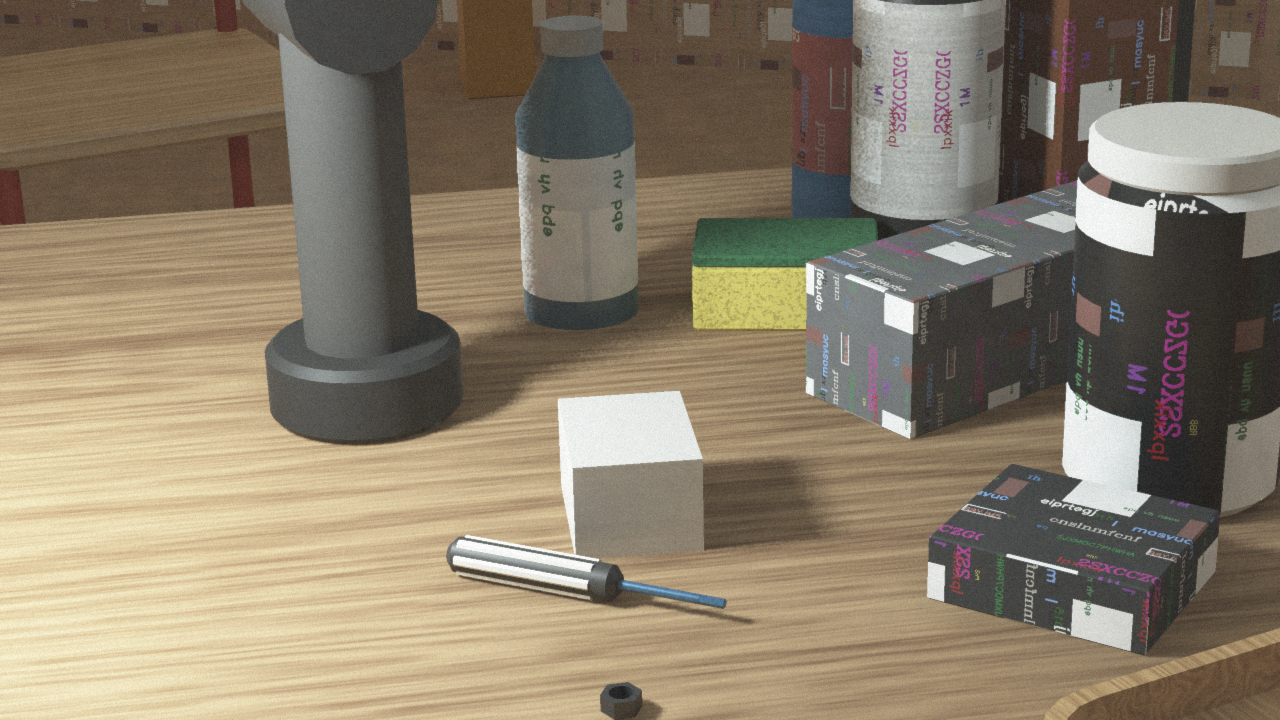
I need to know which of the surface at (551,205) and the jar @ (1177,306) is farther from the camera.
surface at (551,205)
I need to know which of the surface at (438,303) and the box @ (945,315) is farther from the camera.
surface at (438,303)
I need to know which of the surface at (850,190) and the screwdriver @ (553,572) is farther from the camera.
surface at (850,190)
